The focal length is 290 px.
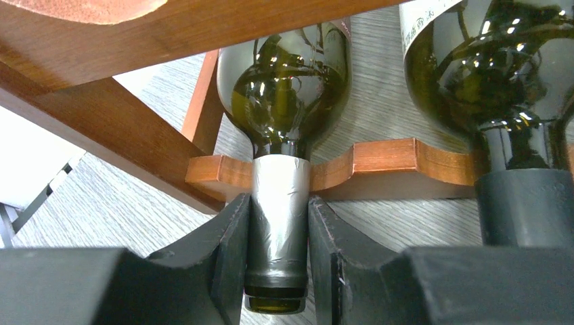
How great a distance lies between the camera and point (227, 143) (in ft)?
0.722

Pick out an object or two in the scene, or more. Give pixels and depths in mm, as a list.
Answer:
- dark green wine bottle (291, 95): 128 mm

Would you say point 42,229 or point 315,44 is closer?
point 315,44

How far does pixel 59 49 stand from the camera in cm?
8.2

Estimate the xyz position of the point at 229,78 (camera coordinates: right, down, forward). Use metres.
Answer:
(-0.025, -0.041, 0.135)

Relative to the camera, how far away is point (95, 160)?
0.901 feet

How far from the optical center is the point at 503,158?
0.339 feet

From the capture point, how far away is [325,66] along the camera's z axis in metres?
0.130

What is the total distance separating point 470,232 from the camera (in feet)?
0.447

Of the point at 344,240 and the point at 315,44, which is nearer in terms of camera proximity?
the point at 344,240

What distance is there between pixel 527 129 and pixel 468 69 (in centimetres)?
3.0

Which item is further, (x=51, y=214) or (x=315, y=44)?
(x=51, y=214)

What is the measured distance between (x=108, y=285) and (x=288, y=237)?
9.4cm

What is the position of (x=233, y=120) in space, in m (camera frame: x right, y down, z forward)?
(-0.024, -0.022, 0.144)

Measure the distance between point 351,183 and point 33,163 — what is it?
14.66 inches

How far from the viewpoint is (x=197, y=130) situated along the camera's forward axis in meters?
0.177

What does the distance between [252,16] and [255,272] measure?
0.097 meters

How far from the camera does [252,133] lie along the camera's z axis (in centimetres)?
13.7
